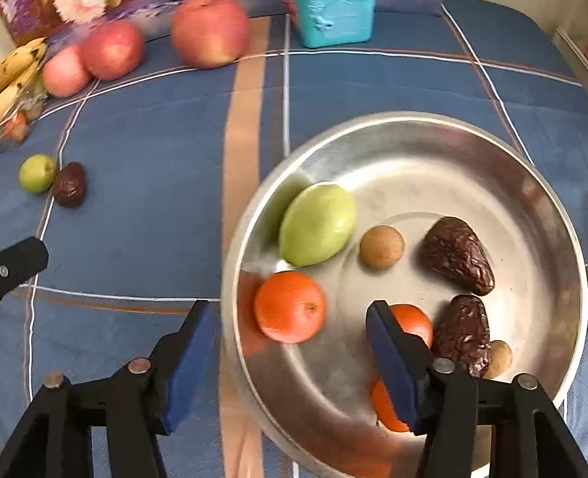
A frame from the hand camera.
From where the picture was taken, the spot at (450, 257) is about 15 cm away.
The range from the camera to the round steel plate @ (465, 149) is 18 cm.
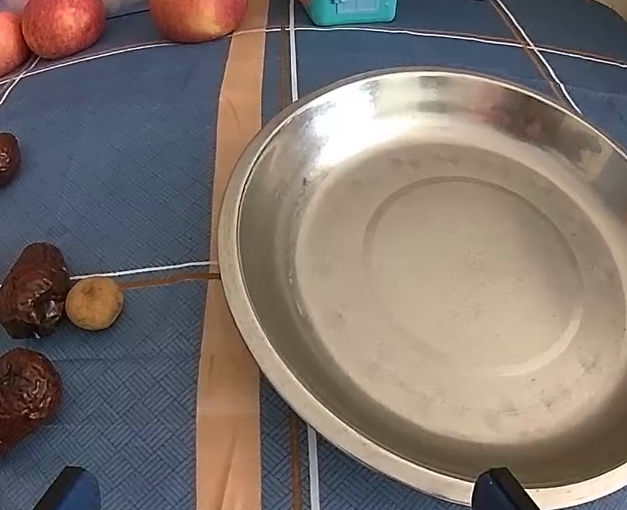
From where the picture was taken, the large steel plate @ (464, 280) is about 21 cm away.
The range from the camera to the spot at (149, 470) is 16 cm.
